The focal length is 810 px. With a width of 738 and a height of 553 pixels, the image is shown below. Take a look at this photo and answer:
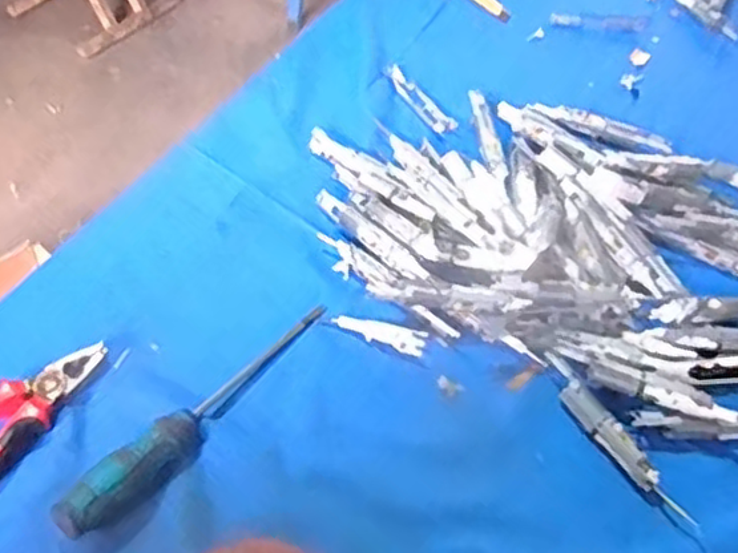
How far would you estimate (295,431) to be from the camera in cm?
56.1

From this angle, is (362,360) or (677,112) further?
(677,112)

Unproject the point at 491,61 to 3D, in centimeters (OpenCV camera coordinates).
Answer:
(12.6, -22.5, 86.7)

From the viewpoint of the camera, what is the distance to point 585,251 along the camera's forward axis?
26.73 inches

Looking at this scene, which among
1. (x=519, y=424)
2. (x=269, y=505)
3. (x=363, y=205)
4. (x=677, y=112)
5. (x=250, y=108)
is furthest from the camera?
(x=677, y=112)

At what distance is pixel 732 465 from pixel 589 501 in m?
0.108

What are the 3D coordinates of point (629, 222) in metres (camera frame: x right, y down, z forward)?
(0.218, -0.046, 0.713)

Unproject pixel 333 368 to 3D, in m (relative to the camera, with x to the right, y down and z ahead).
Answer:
(-0.027, 0.068, 0.597)

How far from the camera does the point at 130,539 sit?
491mm

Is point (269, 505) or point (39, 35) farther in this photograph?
point (39, 35)

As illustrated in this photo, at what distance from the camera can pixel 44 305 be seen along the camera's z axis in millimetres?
589

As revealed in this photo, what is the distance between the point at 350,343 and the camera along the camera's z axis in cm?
61.1

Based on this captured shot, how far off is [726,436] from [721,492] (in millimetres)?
47

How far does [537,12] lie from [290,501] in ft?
2.167

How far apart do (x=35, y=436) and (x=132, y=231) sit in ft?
0.636

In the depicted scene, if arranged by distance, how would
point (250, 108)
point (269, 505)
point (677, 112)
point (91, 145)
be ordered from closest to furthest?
point (269, 505)
point (250, 108)
point (677, 112)
point (91, 145)

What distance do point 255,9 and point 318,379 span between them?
1550 mm

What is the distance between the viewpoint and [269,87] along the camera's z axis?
30.98 inches

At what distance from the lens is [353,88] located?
2.650 ft

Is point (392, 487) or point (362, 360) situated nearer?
point (392, 487)

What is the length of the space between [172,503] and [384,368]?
0.184m

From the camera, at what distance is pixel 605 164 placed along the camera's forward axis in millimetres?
733

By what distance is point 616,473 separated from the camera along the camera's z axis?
0.581m
